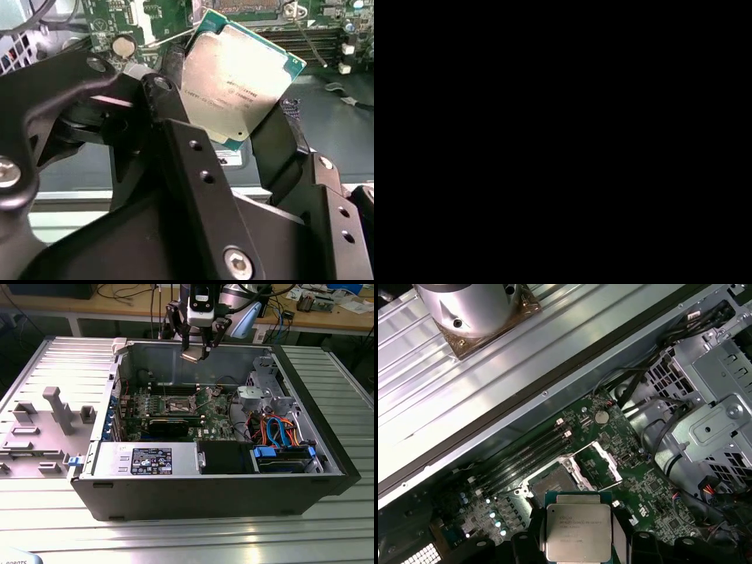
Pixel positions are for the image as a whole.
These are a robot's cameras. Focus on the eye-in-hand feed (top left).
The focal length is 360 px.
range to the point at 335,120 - 29.4 cm
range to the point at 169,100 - 10.8 cm
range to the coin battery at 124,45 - 32.5 cm
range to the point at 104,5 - 30.7 cm
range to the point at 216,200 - 7.6 cm
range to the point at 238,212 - 7.6 cm
